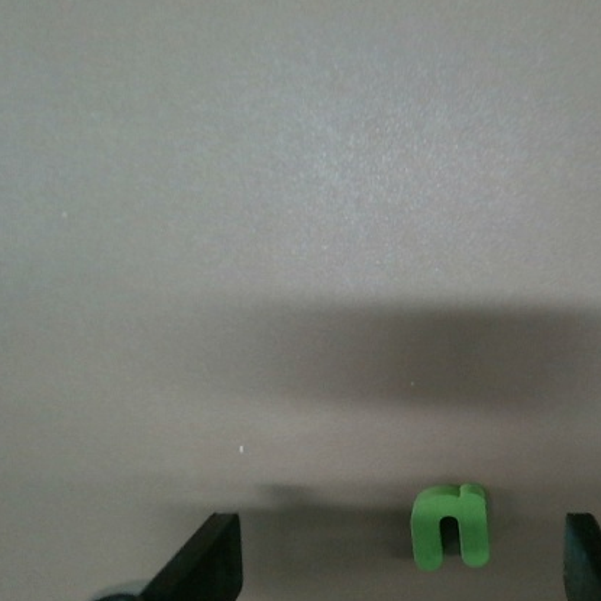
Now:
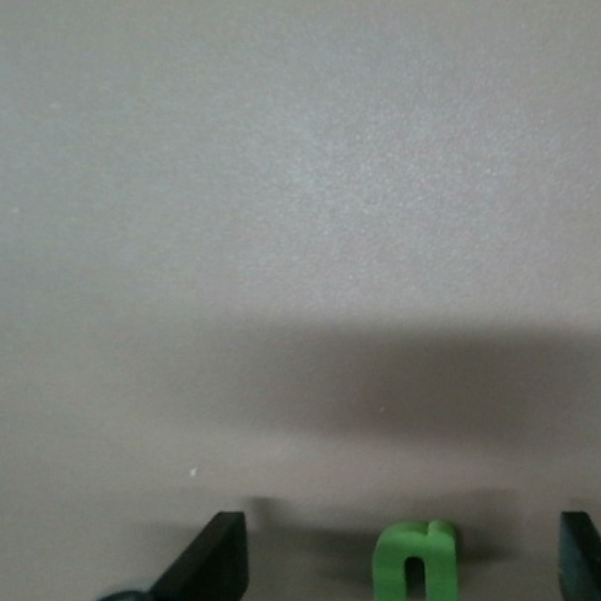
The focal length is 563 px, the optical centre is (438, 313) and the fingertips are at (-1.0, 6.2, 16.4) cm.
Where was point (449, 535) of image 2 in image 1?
[480, 496]
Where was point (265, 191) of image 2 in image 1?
[294, 186]
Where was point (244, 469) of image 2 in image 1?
[287, 445]
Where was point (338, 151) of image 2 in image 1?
[360, 144]
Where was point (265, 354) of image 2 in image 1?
[302, 337]
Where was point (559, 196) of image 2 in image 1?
[569, 177]
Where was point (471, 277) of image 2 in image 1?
[490, 257]
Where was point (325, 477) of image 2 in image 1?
[362, 448]
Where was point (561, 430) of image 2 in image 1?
[579, 396]
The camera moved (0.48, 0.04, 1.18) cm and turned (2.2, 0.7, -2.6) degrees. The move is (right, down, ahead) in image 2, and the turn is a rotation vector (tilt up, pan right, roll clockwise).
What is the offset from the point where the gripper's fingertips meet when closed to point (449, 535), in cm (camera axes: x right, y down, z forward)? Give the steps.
Match in image 1: (480, 496)
Lens distortion: small
Without the rotation = (480, 496) rotated by (-2.2, -0.7, 2.6) degrees = (465, 522)
Parallax in x = 465 - 449 = 16 px
Pixels from centre = 465 - 438 = 27 px
Depth = (focal length * move right - pixels from centre * move ahead) / parallax = (563 * 0.48 - 27 * 1.18) / 16 = (270.24 - 31.86) / 16 = 238.38 / 16 = 14.9 cm
Right of the camera = (x - centre x) * depth / focal length = (449 - 438) * 14.9 / 563 = 0.3 cm
Down from the camera = (y - centre y) * depth / focal length = (535 - 313) * 14.9 / 563 = 5.9 cm
Offset = (right, down, depth) - fingertips = (0.3, 5.9, 14.9) - (-1.0, 6.2, 16.4) = (1.3, -0.3, -1.5) cm
If I closed now, would that point be between the fingertips? yes
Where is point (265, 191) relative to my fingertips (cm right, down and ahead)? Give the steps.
Match in image 1: (294, 186)
Lens distortion: small
Without the rotation = (294, 186) rotated by (-2.2, -0.7, 2.6) degrees = (293, 202)
Parallax in x = 293 - 265 = 28 px
Pixels from centre = 293 - 438 = -145 px
Depth = (focal length * move right - pixels from centre * move ahead) / parallax = (563 * 0.48 - (-145) * 1.18) / 28 = (270.24 - (-171.1)) / 28 = 441.34 / 28 = 15.8 cm
Right of the camera = (x - centre x) * depth / focal length = (265 - 438) * 15.8 / 563 = -4.9 cm
Down from the camera = (y - centre y) * depth / focal length = (191 - 313) * 15.8 / 563 = -3.4 cm
Offset = (right, down, depth) - fingertips = (-4.9, -3.4, 15.8) - (-1.0, 6.2, 16.4) = (-3.9, -9.6, -0.6) cm
If I closed now, would that point be between the fingertips? no
